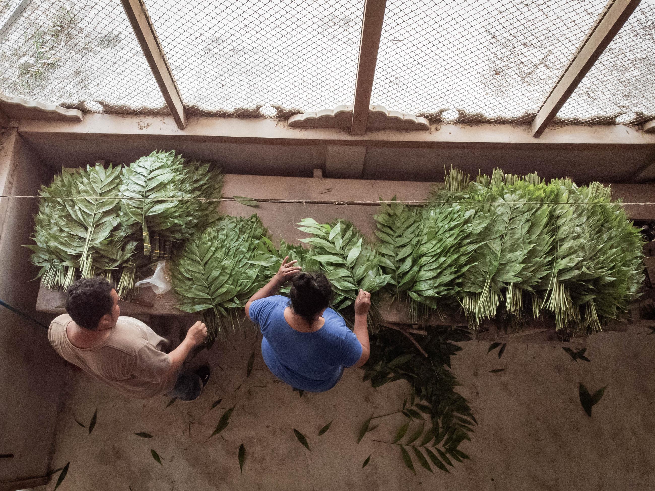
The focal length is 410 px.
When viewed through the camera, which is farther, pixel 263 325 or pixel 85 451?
pixel 85 451

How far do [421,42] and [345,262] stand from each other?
44.6 inches

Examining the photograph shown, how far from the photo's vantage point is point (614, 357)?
2.86 meters

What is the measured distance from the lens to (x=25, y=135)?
2.45 metres

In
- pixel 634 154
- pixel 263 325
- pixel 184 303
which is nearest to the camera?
pixel 263 325

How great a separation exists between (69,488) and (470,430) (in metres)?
2.54

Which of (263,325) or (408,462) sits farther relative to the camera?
(408,462)

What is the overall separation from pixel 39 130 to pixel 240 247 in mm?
1404

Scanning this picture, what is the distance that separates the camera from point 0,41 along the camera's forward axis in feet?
6.73

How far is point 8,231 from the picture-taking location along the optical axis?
231 centimetres

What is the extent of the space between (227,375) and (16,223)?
1.54 m

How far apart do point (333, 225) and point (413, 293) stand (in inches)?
22.0

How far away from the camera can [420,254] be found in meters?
2.13

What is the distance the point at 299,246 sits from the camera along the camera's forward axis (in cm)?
223

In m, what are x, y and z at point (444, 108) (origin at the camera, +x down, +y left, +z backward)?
(-0.78, -0.66, -2.36)

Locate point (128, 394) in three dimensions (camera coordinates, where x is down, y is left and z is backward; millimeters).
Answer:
(731, 978, -2033)

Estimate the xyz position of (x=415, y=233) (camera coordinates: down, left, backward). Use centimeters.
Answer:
(-6, -47, -221)

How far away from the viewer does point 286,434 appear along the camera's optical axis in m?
2.67

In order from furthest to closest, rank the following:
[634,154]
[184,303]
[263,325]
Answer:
[634,154], [184,303], [263,325]

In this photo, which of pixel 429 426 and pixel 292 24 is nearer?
pixel 292 24

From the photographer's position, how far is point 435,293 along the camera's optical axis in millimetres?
2010

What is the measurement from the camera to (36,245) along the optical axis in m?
2.26

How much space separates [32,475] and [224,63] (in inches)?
104
